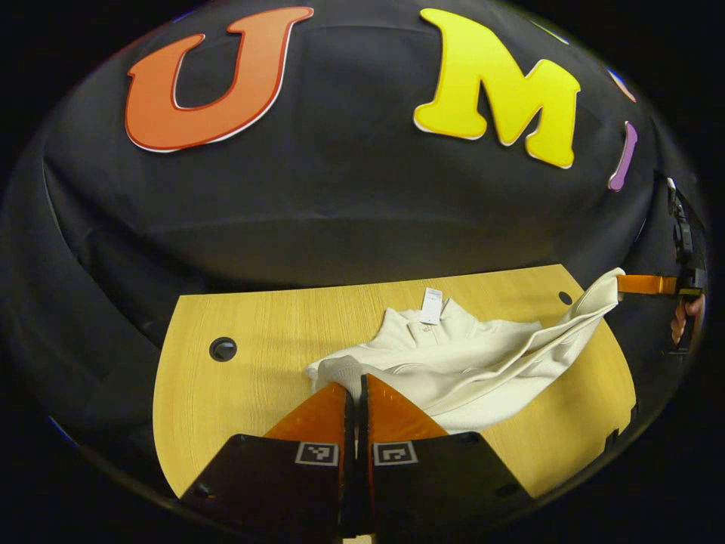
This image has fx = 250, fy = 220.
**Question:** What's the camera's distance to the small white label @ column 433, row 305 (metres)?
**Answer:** 0.449

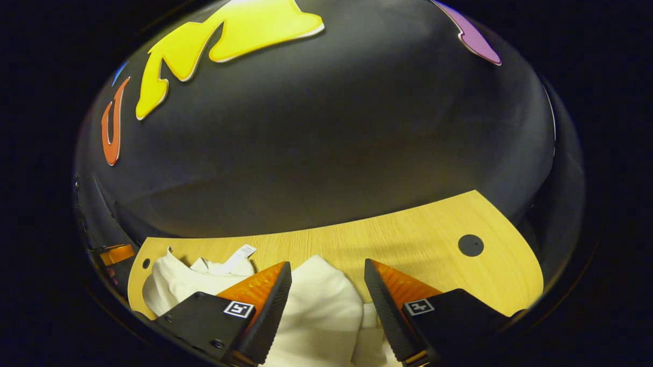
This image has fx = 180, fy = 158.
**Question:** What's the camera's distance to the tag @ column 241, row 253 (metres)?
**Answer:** 0.283

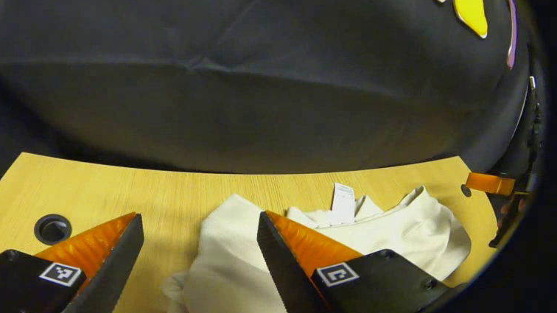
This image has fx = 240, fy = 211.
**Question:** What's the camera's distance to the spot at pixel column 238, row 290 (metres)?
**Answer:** 0.227

